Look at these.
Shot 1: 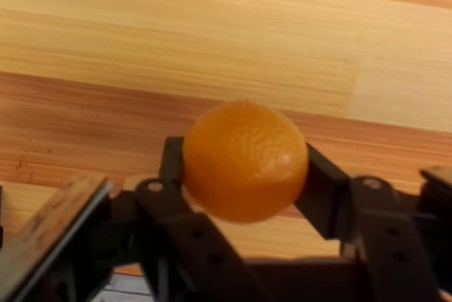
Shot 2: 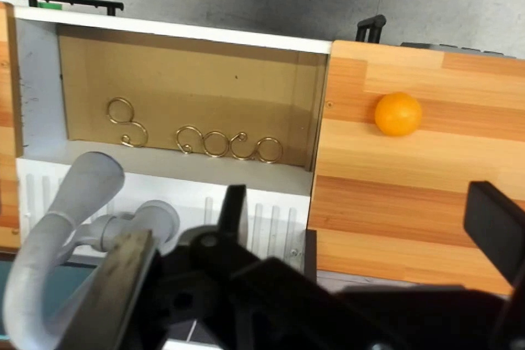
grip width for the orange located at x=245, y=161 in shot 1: 0.041 m
